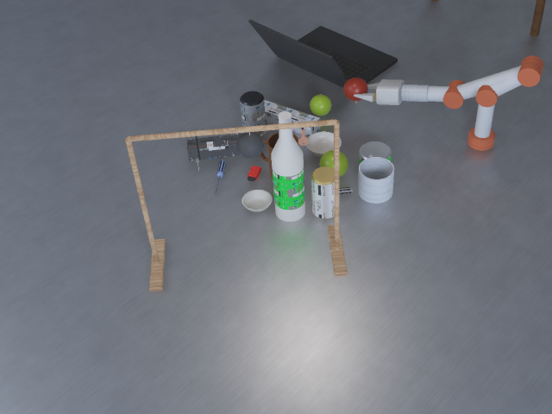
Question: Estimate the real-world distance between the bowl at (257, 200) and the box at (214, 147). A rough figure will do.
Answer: Best guess: 0.2 m.

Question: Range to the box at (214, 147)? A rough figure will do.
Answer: Close to 2.1 m.

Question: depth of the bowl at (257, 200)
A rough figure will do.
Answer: About 2.0 m.

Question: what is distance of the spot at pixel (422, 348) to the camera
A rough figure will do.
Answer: Its depth is about 1.7 m.

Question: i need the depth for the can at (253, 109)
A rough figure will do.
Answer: 2.1 m from the camera.

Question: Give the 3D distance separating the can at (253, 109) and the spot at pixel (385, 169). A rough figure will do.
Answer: Roughly 0.4 m.

